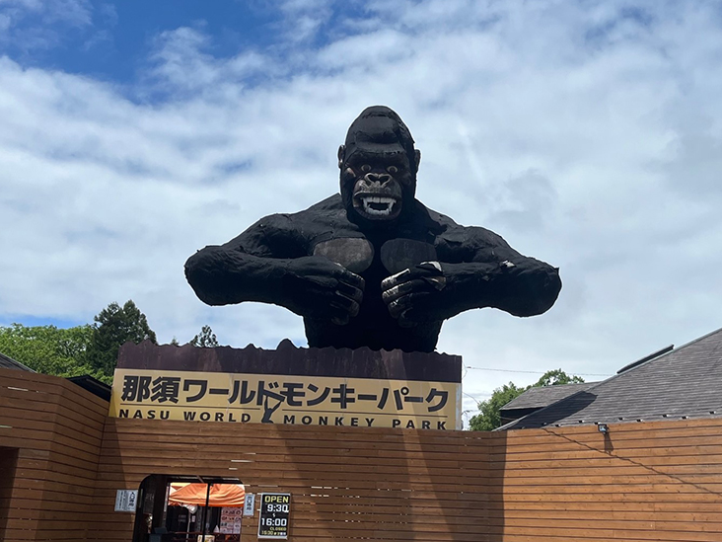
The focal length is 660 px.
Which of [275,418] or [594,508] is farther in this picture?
[275,418]

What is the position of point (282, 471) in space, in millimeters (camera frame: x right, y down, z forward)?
(-1094, 2795, 9248)

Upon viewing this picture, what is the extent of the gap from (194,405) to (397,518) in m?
3.40

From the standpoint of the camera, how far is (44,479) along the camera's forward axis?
321 inches

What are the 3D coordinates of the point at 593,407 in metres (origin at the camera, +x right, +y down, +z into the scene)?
(3.50, 2.05, 9.92)

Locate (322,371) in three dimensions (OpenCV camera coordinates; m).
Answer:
(-0.59, 1.53, 10.05)

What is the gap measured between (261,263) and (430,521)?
4504 millimetres

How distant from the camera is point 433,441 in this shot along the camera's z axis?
30.7 feet

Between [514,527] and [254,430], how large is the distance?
380 cm

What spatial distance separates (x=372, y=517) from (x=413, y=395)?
1.85 m

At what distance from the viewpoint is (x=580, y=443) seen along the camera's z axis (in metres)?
8.66

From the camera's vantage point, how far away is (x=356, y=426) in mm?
9564

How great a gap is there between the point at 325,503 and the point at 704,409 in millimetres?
5199

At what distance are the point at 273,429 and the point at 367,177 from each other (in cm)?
427

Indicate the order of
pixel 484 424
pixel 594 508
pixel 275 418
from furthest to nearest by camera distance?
1. pixel 484 424
2. pixel 275 418
3. pixel 594 508

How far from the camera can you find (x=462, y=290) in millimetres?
10131

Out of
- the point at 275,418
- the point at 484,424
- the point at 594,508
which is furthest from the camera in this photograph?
the point at 484,424

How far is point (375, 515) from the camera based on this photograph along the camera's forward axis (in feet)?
29.6

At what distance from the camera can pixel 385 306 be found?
10988 millimetres

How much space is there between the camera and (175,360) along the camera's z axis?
10105mm

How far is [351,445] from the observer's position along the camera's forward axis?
30.7 ft

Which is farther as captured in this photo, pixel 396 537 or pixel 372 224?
pixel 372 224
